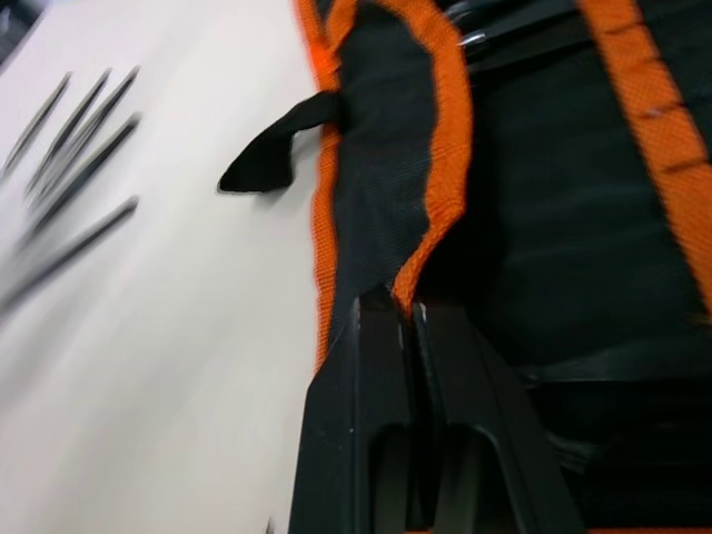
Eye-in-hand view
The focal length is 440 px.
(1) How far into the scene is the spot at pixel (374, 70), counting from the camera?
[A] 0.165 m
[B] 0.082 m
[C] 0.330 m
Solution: A
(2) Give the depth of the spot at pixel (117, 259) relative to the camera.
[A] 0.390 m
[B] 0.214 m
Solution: B
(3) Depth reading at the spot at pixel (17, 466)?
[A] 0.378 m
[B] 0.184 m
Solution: B
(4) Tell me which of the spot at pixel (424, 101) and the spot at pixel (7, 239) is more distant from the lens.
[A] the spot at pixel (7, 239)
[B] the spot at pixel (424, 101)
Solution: A
